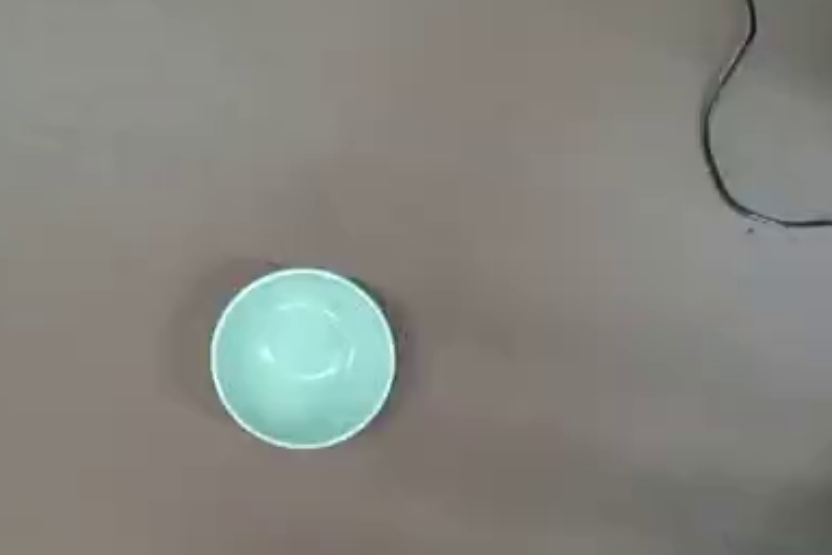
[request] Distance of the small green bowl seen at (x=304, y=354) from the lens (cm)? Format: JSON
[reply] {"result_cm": 60.0}
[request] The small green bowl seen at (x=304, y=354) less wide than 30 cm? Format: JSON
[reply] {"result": true}
